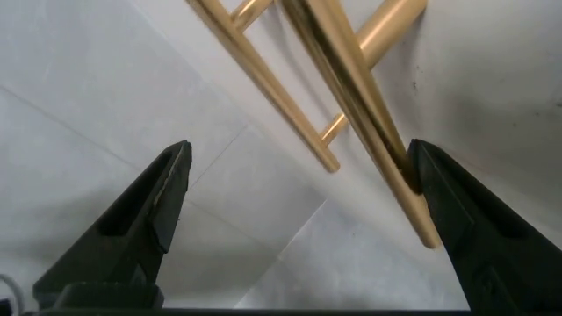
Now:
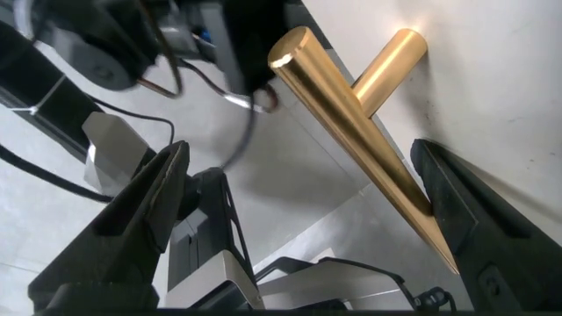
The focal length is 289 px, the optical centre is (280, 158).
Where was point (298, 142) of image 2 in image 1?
[199, 231]
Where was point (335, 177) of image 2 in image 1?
[247, 254]
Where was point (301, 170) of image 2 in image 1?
[210, 257]
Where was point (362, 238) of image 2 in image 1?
[288, 308]
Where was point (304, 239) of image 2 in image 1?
out of view
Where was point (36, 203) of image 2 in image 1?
out of view
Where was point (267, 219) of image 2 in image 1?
out of view
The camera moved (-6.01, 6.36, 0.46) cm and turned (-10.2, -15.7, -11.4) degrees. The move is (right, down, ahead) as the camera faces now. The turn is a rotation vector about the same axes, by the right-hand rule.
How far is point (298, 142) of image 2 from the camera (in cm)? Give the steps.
Match in image 1: (199, 231)
Lens distortion: small
Without the rotation = (199, 231) rotated by (10.2, 15.7, 11.4) degrees = (274, 168)
Shift in y = 168 - 142 = 26 px
Pixels from centre = 168 - 158 = 10 px
Depth = (focal length · move down - pixels from centre · move ahead) / shift = (289 · 6.36 - 10 · 0.46) / 26 = (1838.04 - 4.6) / 26 = 1833.44 / 26 = 70.5 cm
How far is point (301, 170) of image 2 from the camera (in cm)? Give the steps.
Match in image 1: (210, 257)
Lens distortion: small
Without the rotation = (210, 257) rotated by (10.2, 15.7, 11.4) degrees = (279, 193)
Shift in y = 193 - 170 = 23 px
Pixels from centre = 193 - 158 = 35 px
Depth = (focal length · move down - pixels from centre · move ahead) / shift = (289 · 6.36 - 35 · 0.46) / 23 = (1838.04 - 16.1) / 23 = 1821.94 / 23 = 79.2 cm
